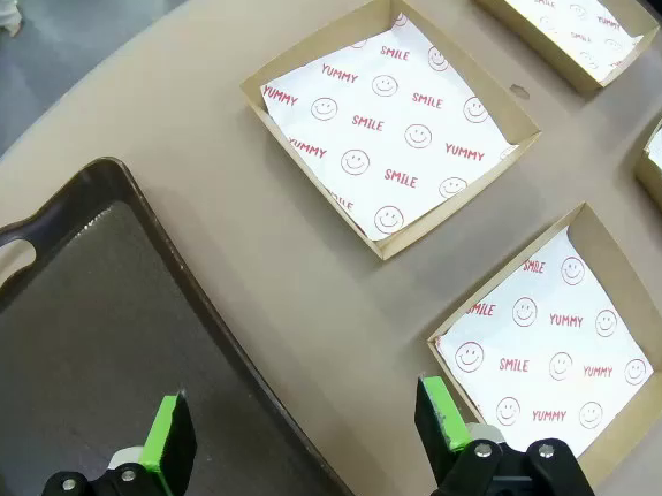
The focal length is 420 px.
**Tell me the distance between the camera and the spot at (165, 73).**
approximately 0.282 m

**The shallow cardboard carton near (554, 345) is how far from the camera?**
approximately 0.229 m

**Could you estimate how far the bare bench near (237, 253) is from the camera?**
approximately 0.250 m

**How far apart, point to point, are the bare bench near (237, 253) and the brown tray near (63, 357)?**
approximately 0.150 m

